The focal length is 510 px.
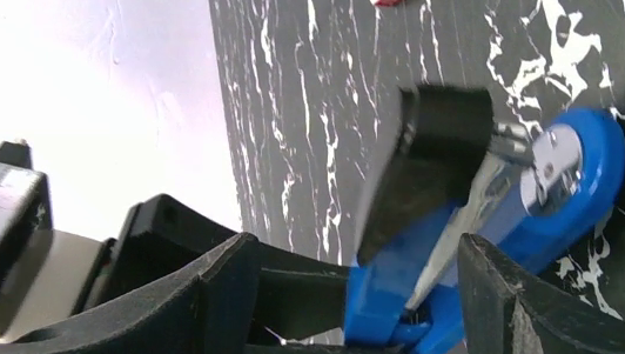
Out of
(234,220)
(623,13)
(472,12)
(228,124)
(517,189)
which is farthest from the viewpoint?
(234,220)

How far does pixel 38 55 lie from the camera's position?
68.5 centimetres

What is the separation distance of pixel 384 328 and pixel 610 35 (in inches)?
5.02

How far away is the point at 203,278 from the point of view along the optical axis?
10.9cm

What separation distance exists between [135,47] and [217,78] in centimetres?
11.1

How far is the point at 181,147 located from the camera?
0.736m

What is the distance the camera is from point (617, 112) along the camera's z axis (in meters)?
0.135

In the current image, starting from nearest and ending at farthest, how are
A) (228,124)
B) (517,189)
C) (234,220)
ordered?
(517,189) < (228,124) < (234,220)

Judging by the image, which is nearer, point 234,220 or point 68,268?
point 68,268

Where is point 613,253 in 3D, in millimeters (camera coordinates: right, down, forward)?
(91, 23, 142)

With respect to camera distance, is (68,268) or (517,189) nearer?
(517,189)

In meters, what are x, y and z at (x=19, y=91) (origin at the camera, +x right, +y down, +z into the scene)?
(-0.356, -0.105, 0.679)

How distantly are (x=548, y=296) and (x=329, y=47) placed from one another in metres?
0.268

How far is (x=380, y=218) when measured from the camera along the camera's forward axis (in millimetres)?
148

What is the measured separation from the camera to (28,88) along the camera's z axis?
0.683 meters

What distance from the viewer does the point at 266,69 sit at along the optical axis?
0.485m

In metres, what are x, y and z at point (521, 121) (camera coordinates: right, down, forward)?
(0.074, -0.020, 0.174)

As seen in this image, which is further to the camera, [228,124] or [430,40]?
[228,124]

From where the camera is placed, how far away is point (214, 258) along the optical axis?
12.4 cm

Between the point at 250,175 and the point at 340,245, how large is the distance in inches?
10.88

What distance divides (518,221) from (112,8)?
2.258 feet

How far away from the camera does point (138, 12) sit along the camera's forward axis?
0.720 m

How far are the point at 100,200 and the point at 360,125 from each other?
50.8cm
